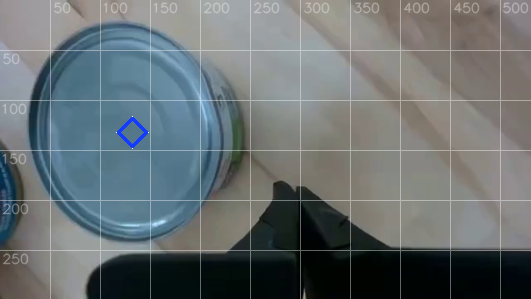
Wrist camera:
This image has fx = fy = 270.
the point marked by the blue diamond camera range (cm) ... 9.7
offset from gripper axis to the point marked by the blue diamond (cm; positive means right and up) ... [-6.0, 2.8]
